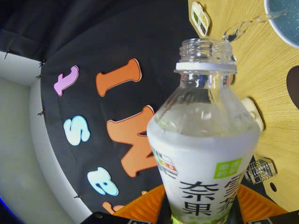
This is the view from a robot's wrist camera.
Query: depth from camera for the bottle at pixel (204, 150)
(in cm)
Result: The bottle at pixel (204, 150) sits about 6cm away.
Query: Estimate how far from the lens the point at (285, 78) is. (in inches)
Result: Around 8in.
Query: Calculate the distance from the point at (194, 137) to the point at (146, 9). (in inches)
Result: My estimate is 42in.
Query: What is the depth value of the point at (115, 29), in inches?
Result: It's 33in away.
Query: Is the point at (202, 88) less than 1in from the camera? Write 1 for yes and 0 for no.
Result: 0
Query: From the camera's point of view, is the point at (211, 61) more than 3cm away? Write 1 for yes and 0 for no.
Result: 1
